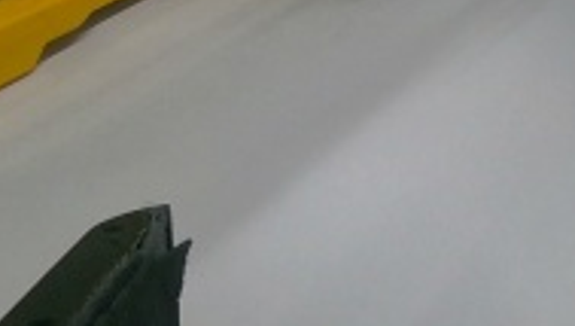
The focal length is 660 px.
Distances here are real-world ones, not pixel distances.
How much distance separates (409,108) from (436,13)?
68 millimetres

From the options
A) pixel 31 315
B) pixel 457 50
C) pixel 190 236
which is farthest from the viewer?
pixel 457 50

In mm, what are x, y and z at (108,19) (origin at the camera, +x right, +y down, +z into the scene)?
(-77, -62, 298)

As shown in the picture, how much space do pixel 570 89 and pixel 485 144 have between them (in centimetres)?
5.2

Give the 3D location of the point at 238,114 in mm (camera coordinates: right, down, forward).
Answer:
(-18, -18, 254)

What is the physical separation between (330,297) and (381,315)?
16mm

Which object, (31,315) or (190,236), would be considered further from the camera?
(190,236)

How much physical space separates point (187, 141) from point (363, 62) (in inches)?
3.23

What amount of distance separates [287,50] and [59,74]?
3.62 inches

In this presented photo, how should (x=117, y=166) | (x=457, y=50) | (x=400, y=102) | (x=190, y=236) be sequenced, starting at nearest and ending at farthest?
(x=190, y=236)
(x=117, y=166)
(x=400, y=102)
(x=457, y=50)

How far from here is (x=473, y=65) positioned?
0.896 ft

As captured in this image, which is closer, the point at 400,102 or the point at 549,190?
the point at 549,190

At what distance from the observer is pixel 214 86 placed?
0.873 ft

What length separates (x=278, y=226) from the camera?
215 millimetres

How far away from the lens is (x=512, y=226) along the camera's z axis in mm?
212

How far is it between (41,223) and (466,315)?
0.138 metres

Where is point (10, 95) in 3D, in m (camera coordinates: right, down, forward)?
(-0.106, -0.025, 0.264)

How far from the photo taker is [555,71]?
26.9 cm

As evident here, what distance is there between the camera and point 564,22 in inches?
11.56

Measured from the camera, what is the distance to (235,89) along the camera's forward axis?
0.865 feet

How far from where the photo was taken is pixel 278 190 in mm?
226

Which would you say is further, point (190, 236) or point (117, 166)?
point (117, 166)

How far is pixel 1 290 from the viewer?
7.93 inches
